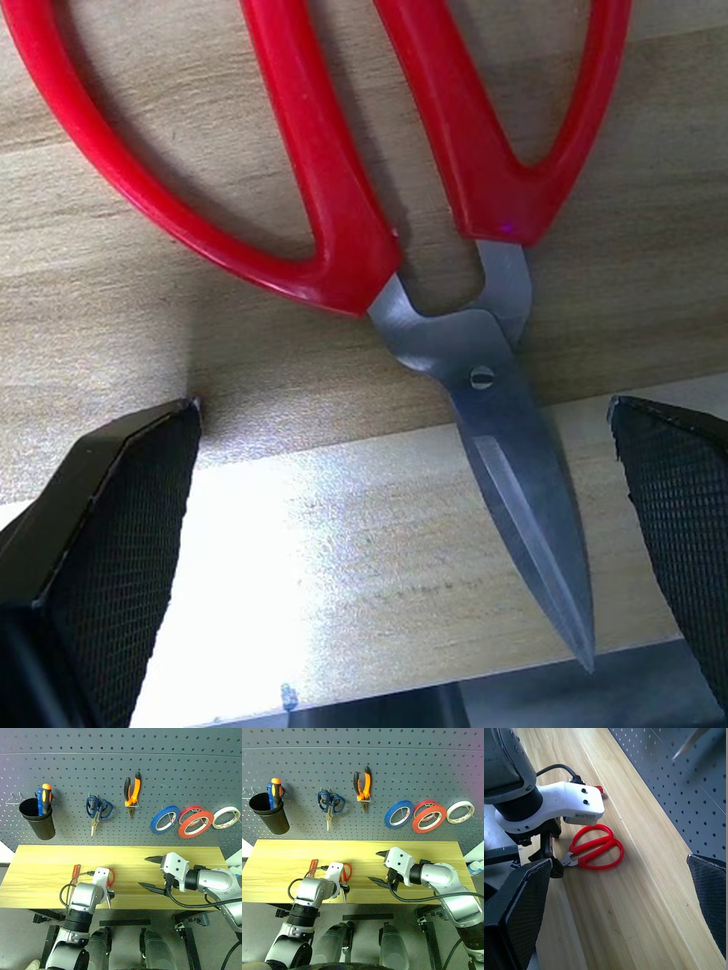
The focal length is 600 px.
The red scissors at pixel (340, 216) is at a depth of 95 mm.
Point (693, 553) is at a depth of 79 mm.
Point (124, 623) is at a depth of 69 mm.
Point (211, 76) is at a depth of 93 mm.
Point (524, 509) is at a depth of 110 mm.
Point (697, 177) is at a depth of 104 mm.
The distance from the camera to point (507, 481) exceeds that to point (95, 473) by 40 mm.
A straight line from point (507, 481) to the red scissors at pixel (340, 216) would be 55 mm long.
